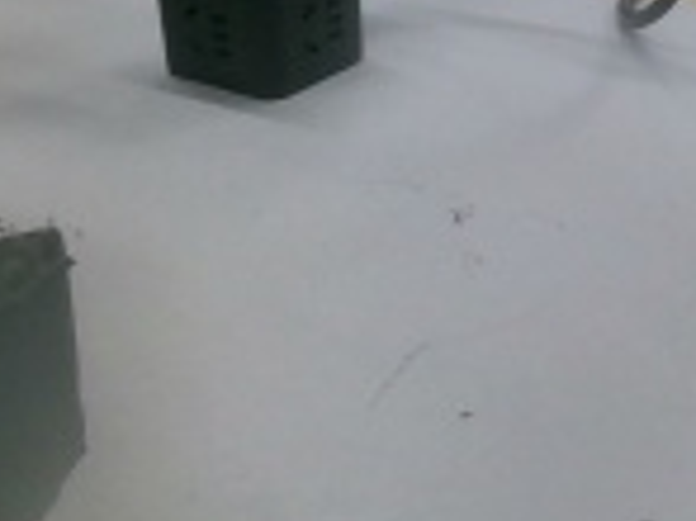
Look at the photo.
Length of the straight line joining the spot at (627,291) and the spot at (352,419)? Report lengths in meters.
0.083 meters or so.
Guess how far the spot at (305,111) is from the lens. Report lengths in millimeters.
Depth: 366 millimeters.
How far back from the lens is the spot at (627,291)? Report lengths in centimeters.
Somewhere near 25.9 centimeters.
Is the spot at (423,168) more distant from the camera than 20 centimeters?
yes
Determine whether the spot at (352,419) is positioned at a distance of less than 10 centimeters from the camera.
no
